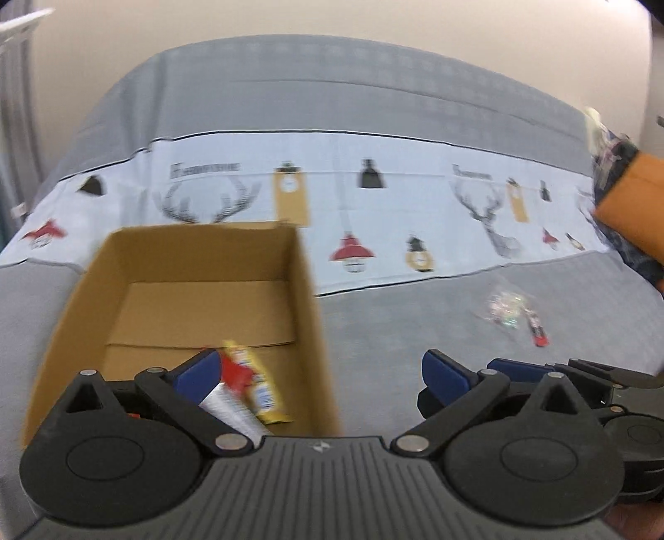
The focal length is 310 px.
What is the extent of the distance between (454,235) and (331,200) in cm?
27.7

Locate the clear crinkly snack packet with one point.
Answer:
(508, 310)

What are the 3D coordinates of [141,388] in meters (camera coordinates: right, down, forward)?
(-0.056, 0.033, 0.078)

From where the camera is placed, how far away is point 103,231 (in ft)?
1.28

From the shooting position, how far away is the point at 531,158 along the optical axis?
0.73 metres

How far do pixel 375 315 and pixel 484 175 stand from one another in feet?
1.66

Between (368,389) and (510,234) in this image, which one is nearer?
(368,389)

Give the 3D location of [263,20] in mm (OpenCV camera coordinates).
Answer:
(-161, -665, 573)

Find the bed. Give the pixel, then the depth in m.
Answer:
[374, 332], 0.456 m

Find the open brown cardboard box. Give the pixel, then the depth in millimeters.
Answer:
(307, 291), 335 millimeters

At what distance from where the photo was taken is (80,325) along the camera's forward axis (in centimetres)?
27.5

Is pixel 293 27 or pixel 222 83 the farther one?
pixel 293 27

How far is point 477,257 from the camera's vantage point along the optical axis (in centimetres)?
61.2

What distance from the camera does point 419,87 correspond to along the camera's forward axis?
620 mm

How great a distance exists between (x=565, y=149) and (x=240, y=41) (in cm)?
104.8

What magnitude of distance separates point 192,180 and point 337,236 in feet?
0.93

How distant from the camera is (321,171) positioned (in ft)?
1.86

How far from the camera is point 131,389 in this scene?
0.08 metres

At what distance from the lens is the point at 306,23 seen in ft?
1.96

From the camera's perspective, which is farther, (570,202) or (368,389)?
(570,202)
